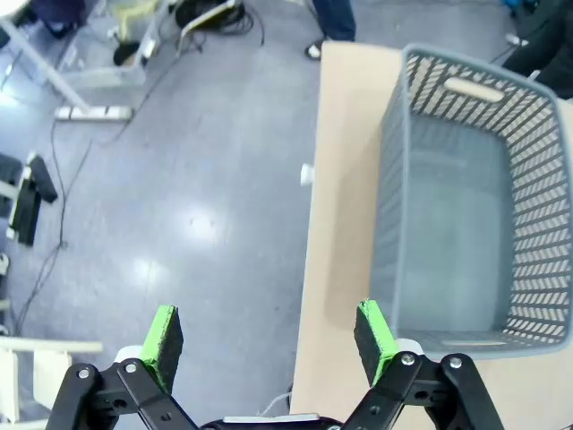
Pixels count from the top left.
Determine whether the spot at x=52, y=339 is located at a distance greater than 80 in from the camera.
nope
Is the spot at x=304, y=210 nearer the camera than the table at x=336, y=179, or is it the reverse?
The table at x=336, y=179, by the look of it.
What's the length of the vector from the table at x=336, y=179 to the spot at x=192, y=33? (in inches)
Estimated: 57.7 in.
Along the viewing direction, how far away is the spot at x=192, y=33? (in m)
The camera is 1.428 m from the spot at x=192, y=33.
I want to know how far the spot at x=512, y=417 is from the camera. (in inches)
12.6 in, roughly.
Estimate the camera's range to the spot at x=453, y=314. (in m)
It's roughly 0.353 m from the lens.
